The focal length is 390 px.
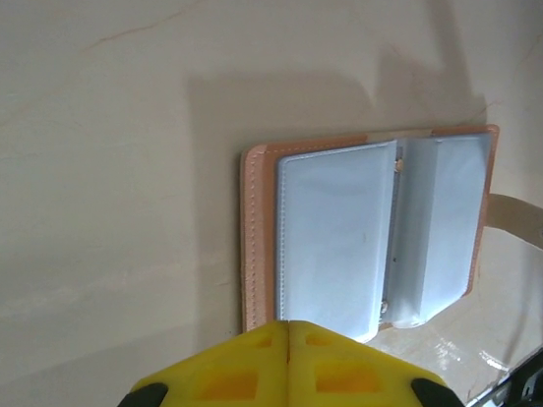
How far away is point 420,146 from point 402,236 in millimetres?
42

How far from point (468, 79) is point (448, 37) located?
0.091 feet

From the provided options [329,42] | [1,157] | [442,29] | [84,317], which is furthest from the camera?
[442,29]

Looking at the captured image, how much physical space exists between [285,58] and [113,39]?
0.056 m

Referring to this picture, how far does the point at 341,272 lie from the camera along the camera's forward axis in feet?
0.532

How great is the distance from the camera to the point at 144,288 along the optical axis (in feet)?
0.418

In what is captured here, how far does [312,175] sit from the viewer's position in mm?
141

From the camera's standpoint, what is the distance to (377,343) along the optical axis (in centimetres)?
20.7

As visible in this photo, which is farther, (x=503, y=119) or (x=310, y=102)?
(x=503, y=119)

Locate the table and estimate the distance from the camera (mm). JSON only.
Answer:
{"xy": [86, 158], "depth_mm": 108}

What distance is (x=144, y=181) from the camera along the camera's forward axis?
11.8 cm

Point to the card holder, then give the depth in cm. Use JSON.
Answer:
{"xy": [371, 237], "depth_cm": 16.6}

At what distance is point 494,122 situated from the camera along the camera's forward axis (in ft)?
0.697

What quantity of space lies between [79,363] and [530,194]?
282 mm

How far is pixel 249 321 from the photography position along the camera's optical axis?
5.86 inches

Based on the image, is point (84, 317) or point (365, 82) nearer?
point (84, 317)

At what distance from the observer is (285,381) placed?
0.066 m

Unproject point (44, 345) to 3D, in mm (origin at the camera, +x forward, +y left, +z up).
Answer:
(116, 67, -42)

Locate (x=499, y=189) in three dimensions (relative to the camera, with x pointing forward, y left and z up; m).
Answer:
(0.234, -0.141, 0.009)
